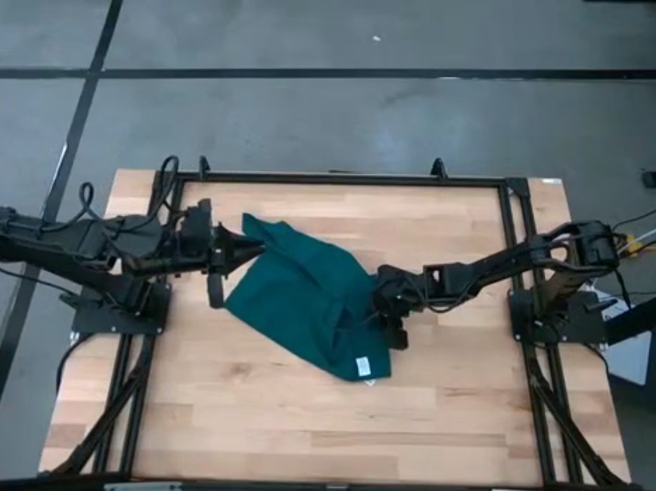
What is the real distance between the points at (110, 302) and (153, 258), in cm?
35.5
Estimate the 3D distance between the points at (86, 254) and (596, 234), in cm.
76.0
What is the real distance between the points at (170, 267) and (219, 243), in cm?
8.8
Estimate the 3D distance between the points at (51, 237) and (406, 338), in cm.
67.8
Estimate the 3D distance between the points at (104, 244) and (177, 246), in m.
0.103
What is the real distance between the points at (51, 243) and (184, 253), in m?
0.203
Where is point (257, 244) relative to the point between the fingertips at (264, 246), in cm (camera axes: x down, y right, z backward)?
-0.2, -1.1, 0.1
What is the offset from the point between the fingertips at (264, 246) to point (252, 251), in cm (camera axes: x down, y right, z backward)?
0.9, -1.7, 2.1
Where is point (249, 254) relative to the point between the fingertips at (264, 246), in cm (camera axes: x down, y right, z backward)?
1.4, -2.1, 2.4
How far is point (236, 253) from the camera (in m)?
0.703
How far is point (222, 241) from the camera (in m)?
0.718
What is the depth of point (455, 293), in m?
0.829
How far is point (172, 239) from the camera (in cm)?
68.0
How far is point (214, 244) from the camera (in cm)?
71.7
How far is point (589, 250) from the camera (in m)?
0.681
